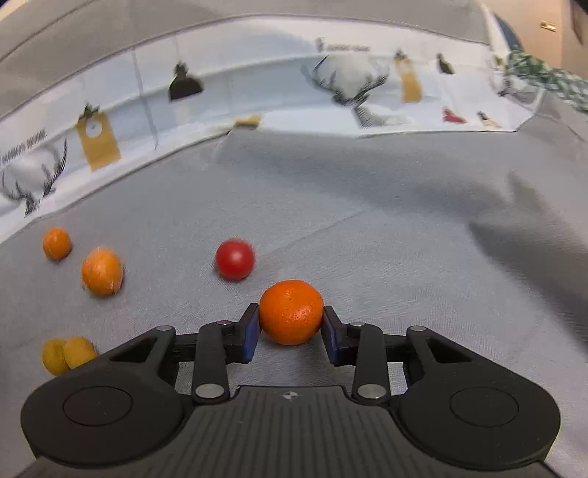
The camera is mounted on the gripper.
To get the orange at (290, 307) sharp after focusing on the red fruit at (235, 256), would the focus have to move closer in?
yes

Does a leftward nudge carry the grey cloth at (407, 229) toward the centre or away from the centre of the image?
toward the centre

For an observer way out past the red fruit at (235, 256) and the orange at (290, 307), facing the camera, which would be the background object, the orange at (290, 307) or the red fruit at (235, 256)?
the orange

